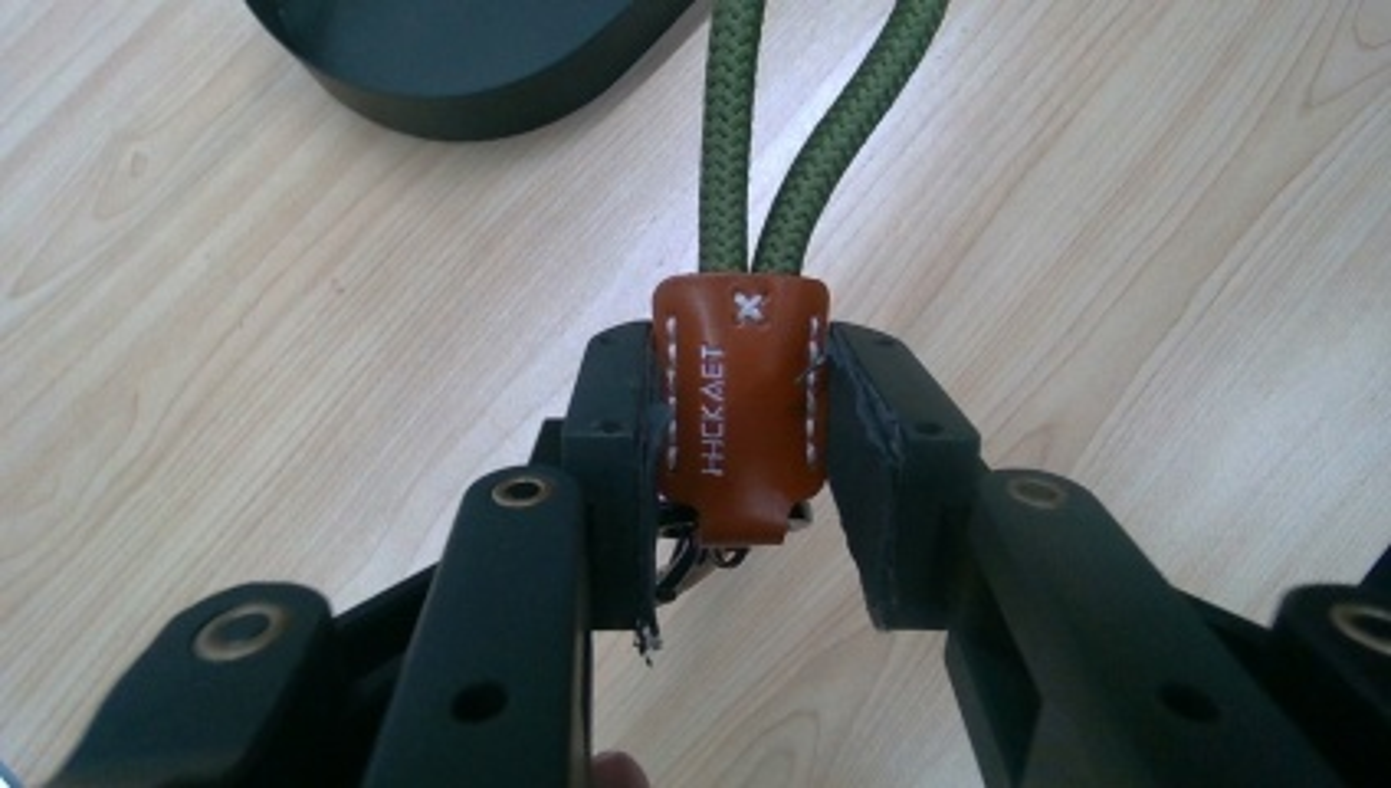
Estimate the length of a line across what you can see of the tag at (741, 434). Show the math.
True span ≈ 3.5 cm
Edge pixels: (741, 274), (741, 543)
Span in the image = 543 - 274 = 269 px
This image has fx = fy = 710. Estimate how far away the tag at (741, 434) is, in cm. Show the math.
Depth = focal length · true span / span in the image = 710 · 3.5 / 269 = 9.2 cm
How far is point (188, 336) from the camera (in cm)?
24.5
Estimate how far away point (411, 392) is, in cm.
23.9
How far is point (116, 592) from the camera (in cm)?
23.5
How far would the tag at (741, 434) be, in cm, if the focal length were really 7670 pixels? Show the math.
Depth = focal length · true span / span in the image = 7670 · 3.5 / 269 = 99.8 cm
